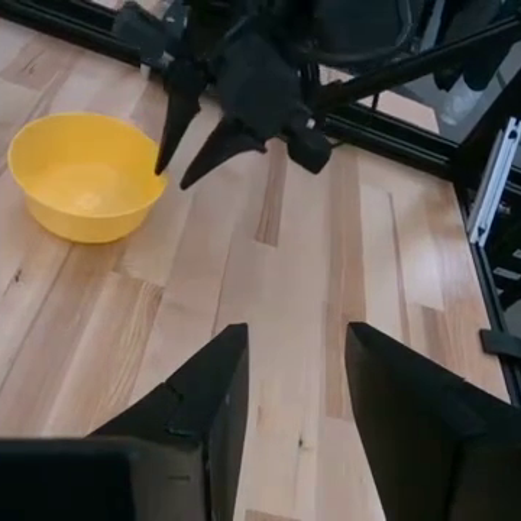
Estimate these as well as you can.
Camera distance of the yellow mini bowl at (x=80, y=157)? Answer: Approx. 15.8 in
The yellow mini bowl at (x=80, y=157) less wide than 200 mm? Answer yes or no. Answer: Yes
